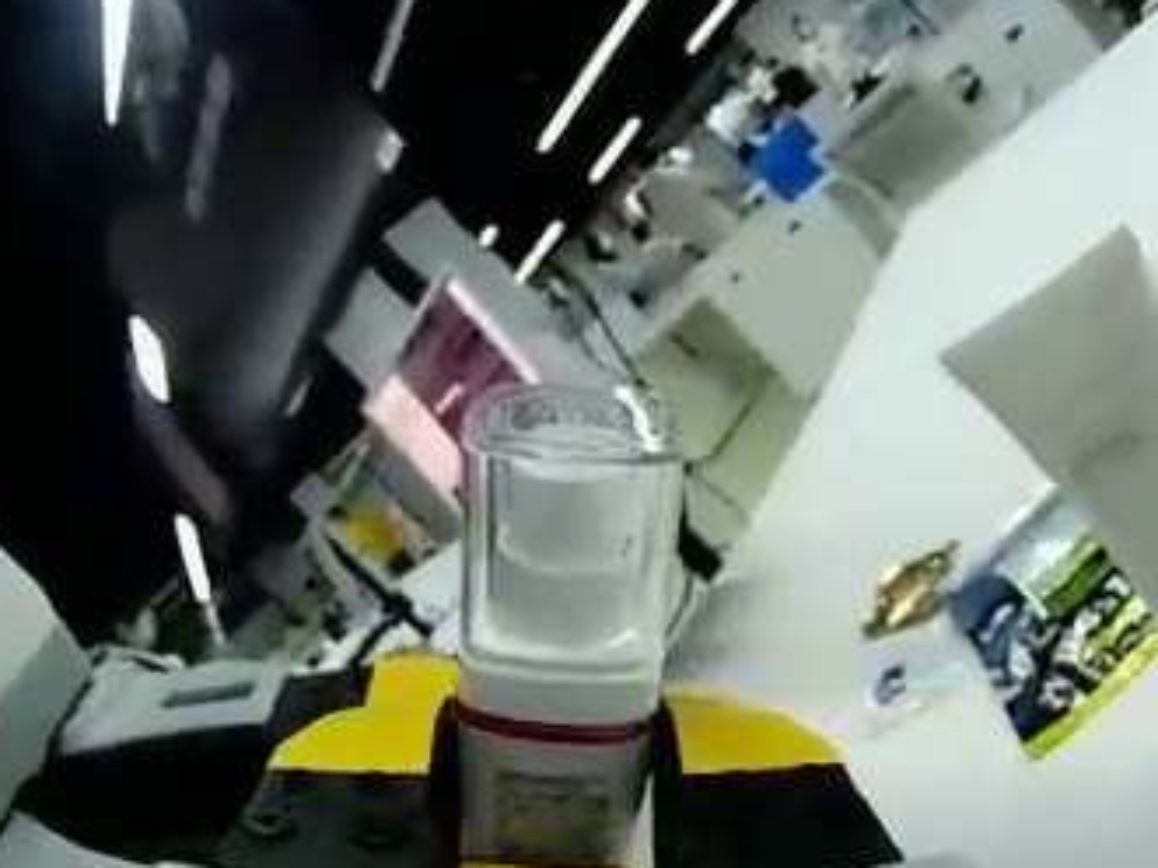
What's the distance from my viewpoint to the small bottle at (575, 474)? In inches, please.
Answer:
Around 3.4in.
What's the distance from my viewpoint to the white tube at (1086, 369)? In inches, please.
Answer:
Around 5.8in.
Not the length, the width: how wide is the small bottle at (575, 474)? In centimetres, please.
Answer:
Around 2.7cm.
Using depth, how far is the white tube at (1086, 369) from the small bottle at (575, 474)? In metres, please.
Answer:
Around 0.140m.
